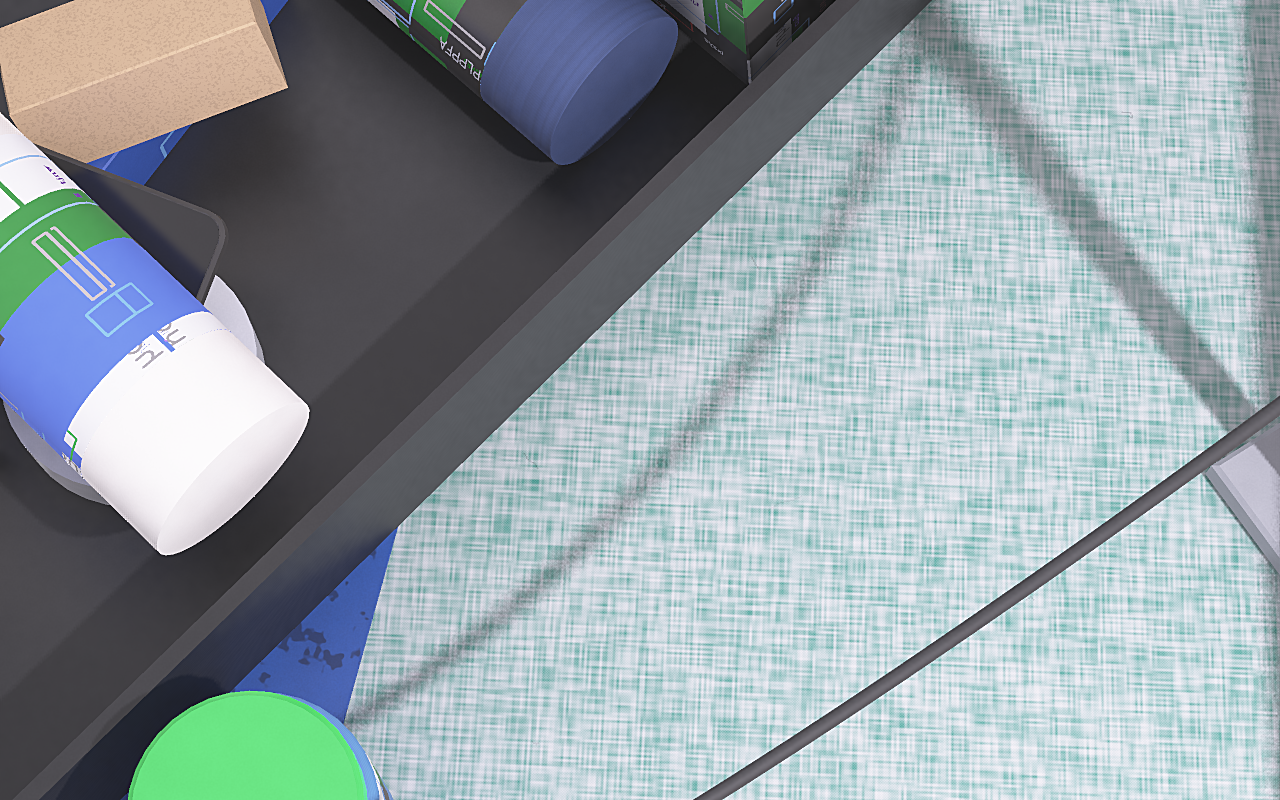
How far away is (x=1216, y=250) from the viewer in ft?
3.242

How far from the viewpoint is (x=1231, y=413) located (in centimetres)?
96.4

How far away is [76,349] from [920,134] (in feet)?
1.226

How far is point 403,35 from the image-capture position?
1.018 metres

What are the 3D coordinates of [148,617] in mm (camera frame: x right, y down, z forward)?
(-195, 86, 934)

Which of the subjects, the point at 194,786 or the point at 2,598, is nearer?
the point at 194,786

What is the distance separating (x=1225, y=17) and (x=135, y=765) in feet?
1.822

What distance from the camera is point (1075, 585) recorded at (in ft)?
3.087

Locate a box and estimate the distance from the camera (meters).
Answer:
(133, 69), 0.920 meters

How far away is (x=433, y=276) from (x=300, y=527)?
0.502 ft

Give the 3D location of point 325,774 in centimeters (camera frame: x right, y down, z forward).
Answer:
(-10.7, 12.8, 80.3)

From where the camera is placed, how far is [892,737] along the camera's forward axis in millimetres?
921

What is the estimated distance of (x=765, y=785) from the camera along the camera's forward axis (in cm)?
91.5

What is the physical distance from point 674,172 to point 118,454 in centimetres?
24.0

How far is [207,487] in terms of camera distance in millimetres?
847

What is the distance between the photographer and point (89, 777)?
865mm

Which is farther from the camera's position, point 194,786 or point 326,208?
point 326,208

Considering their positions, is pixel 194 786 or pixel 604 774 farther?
pixel 604 774
